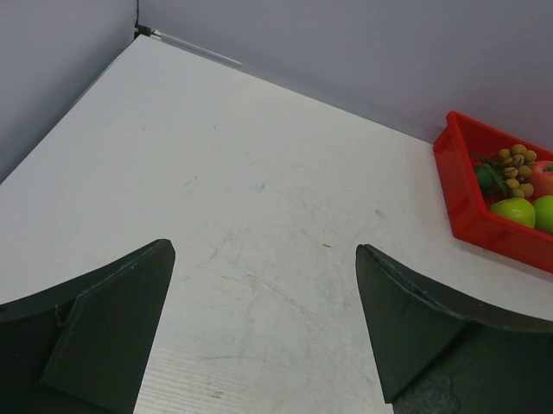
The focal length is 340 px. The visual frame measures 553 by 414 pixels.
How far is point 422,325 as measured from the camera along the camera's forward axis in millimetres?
83

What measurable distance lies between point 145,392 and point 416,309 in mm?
292

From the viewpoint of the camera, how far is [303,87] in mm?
715

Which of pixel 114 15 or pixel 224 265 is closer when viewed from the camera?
pixel 224 265

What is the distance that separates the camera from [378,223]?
52.4 cm

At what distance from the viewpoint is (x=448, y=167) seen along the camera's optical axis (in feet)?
2.07

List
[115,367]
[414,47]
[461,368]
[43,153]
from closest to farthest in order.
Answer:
[461,368] < [115,367] < [43,153] < [414,47]

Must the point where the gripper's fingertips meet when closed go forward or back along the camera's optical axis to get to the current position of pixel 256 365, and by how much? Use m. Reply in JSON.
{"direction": "forward", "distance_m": 0.191}

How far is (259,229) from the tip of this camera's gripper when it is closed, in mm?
296

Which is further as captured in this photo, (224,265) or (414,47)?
(414,47)

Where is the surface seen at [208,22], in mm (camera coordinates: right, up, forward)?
(-126, 360, 644)

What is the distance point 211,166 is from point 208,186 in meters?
0.04

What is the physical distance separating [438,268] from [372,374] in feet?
0.70

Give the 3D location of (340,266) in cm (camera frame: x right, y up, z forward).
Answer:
(8.6, -7.3, 45.0)

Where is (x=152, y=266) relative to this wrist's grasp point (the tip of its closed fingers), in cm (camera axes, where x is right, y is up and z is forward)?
(-4.1, -0.4, -2.1)

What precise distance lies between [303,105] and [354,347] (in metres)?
0.45

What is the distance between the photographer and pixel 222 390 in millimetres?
317

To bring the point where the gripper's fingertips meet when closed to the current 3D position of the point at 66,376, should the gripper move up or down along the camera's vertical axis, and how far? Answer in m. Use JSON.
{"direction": "down", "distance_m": 0.021}

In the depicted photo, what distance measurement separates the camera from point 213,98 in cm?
58.2

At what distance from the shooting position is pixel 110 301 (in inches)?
3.78

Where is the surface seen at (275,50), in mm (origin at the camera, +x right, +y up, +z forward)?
(1, 317, 666)

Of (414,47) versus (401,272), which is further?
(414,47)

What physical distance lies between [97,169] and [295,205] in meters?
0.26

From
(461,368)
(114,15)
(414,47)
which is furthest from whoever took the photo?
(414,47)

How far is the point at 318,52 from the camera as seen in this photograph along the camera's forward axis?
656mm

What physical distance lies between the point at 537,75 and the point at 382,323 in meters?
0.75

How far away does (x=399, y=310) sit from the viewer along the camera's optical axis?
0.10 meters
